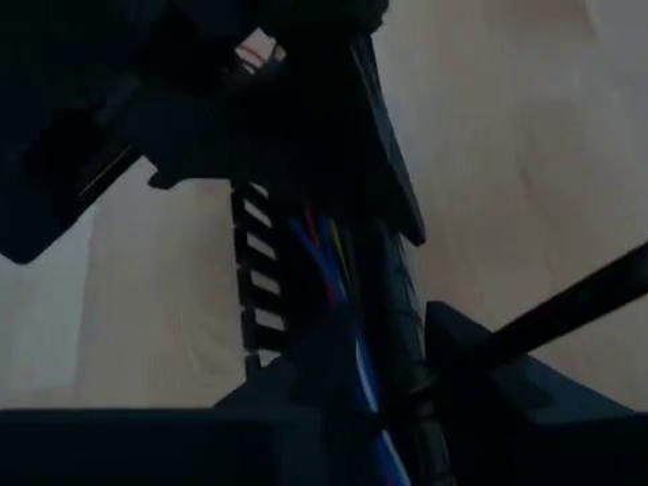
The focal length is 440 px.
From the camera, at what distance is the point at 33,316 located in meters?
0.24

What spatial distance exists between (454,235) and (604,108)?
0.248 ft

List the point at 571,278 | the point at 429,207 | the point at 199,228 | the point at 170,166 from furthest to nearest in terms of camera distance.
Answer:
1. the point at 199,228
2. the point at 429,207
3. the point at 571,278
4. the point at 170,166

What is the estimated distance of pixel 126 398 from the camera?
201mm

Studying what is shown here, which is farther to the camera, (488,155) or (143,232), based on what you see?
(143,232)

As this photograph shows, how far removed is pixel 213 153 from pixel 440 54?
129 millimetres

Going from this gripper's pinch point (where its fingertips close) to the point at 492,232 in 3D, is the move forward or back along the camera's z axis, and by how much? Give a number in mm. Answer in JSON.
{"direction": "forward", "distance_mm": 56}

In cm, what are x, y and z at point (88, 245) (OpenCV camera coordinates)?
(-12.6, 0.1, 24.0)

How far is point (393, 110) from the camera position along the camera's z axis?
0.20 meters

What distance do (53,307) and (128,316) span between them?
2.05 inches

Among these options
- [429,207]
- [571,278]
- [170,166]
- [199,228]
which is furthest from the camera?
[199,228]

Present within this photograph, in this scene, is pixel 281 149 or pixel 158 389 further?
pixel 158 389

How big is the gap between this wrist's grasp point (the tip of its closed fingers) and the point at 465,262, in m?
0.07

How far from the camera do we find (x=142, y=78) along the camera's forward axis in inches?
4.12

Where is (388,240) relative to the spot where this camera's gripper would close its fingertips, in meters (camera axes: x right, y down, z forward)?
(0.005, -0.020, 0.038)

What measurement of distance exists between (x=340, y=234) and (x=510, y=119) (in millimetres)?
89

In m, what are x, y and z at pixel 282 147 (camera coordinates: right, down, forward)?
(-0.011, -0.027, 0.124)

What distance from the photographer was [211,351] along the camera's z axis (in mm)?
192

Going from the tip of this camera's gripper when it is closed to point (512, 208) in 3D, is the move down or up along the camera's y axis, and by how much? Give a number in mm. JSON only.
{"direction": "up", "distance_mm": 32}

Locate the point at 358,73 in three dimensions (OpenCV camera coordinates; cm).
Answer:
(0.9, -4.2, 10.9)

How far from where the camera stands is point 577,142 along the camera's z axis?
6.41 inches

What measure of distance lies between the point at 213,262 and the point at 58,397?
0.330 feet

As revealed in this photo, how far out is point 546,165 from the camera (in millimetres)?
164

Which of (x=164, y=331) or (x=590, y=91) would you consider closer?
(x=590, y=91)

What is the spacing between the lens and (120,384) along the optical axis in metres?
0.20

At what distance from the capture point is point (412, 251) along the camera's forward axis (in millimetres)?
173

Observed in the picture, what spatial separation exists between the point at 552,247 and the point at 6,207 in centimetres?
17.4
